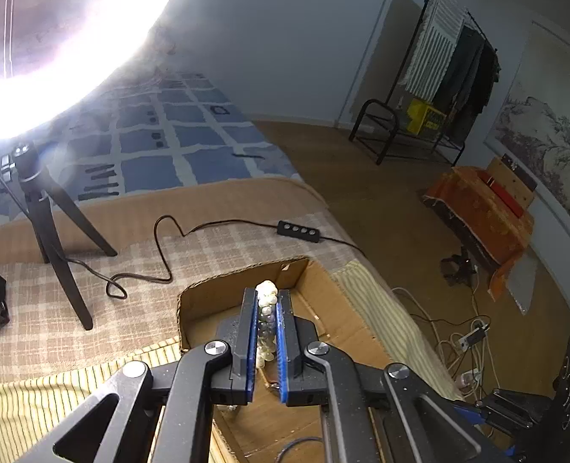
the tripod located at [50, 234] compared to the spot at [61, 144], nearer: The tripod located at [50, 234].
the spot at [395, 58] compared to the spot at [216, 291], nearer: The spot at [216, 291].
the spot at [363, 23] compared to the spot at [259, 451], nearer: The spot at [259, 451].
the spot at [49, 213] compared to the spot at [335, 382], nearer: The spot at [335, 382].
